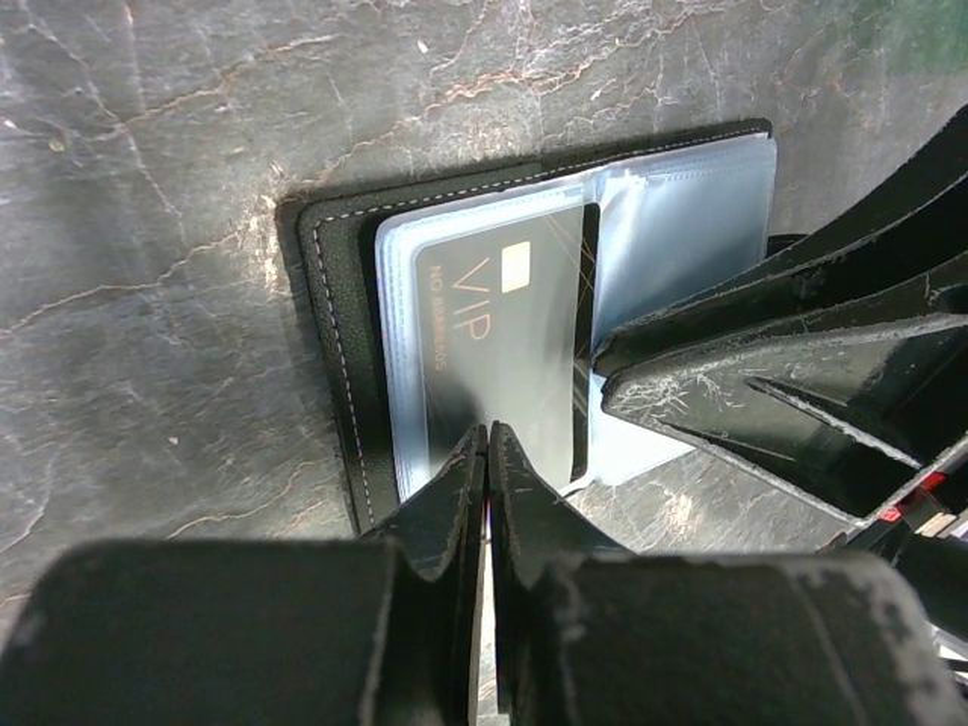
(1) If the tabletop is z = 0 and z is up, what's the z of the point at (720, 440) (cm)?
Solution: about 4.0 centimetres
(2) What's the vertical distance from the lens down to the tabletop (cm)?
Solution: about 11.7 centimetres
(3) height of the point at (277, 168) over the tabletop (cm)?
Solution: about 0.0 centimetres
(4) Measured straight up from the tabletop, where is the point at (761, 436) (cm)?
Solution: about 4.6 centimetres
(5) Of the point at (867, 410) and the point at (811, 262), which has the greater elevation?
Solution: the point at (867, 410)
